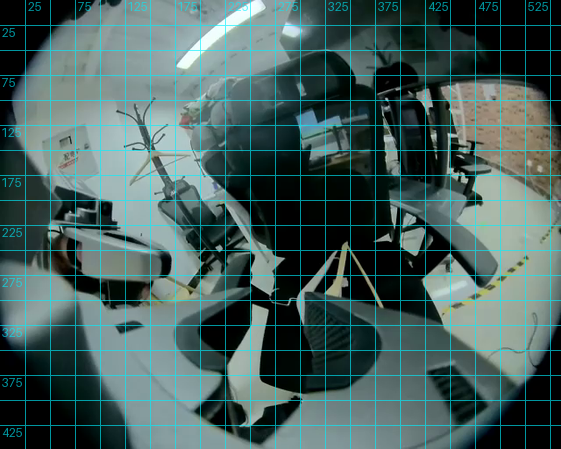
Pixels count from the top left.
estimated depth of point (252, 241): 115.6 cm
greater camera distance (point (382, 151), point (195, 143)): point (195, 143)
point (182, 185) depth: 130.7 cm
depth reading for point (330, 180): 38.6 cm
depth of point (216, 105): 31.3 cm
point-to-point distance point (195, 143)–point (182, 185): 123.6 cm
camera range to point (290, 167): 38.4 cm
